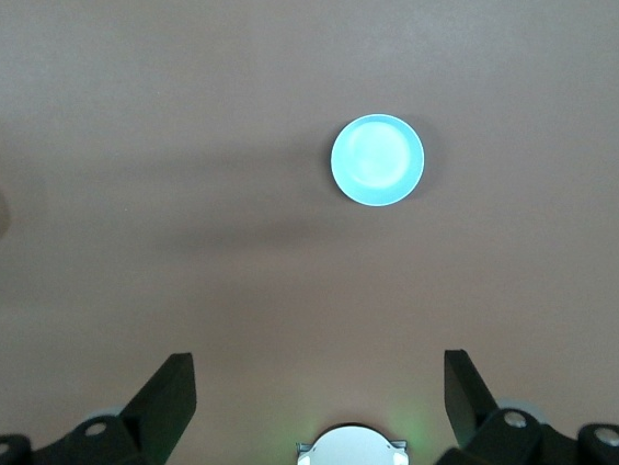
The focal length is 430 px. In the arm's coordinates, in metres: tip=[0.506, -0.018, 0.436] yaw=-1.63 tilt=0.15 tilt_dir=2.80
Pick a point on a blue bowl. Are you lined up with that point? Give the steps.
Blue bowl: pixel (378, 151)
Going straight down, the gripper lands at: (349, 165)
Offset right in the picture: about 0.039 m
Offset up in the picture: about 0.018 m
Picture right, in the arm's axes = (cos(yaw), sin(yaw)) = (cos(-1.63), sin(-1.63)) = (-0.059, -0.998)
Picture up, in the arm's axes = (-sin(yaw), cos(yaw)) = (0.998, -0.059)
Move = offset right * picture right + offset up * picture up = 0.039 * (-0.059, -0.998) + 0.018 * (0.998, -0.059) = (0.016, -0.040) m
Goal = tip + move = (0.506, -0.018) + (0.016, -0.040) = (0.522, -0.058) m
Length of the move = sqrt(0.016^2 + (-0.040)^2) = 0.043 m
Lined up (within 0.02 m)? 0.043 >= 0.02, so no
